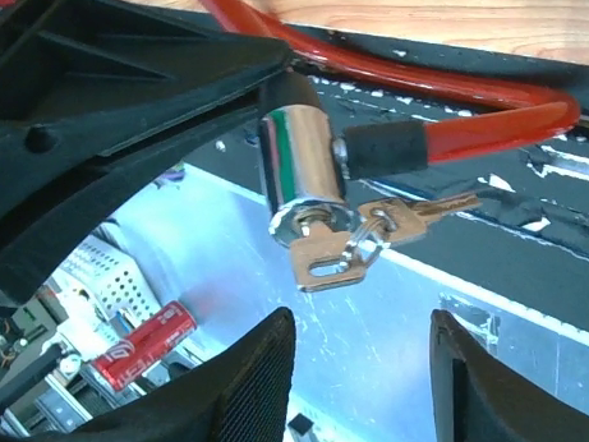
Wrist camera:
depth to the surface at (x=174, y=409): 8.1 centimetres
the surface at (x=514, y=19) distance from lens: 22.4 centimetres
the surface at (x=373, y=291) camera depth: 42.8 centimetres
